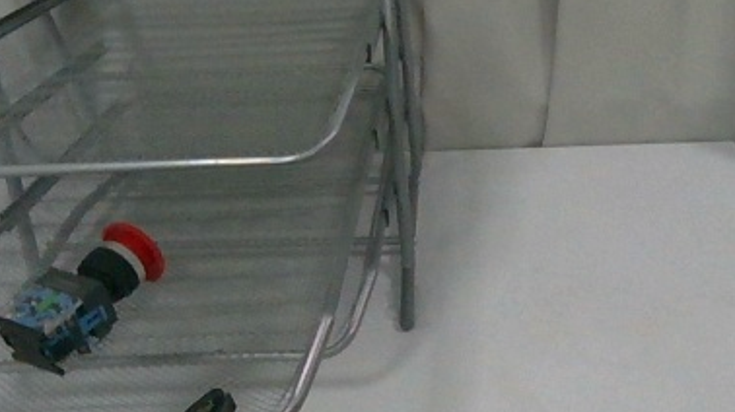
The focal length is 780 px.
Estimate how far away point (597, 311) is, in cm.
54.3
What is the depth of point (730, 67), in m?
0.712
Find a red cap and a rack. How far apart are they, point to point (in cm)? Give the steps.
Red cap: at (127, 234), depth: about 40.2 cm
Rack: at (265, 160), depth: about 39.9 cm
Gap across the image: about 8.2 cm
Depth gap = 40.2 - 39.9 = 0.3 cm
Distance = sqrt(gap across the image^2 + depth gap^2) = sqrt(8.2^2 + 0.3^2) = 8.2 cm
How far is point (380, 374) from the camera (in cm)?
49.4
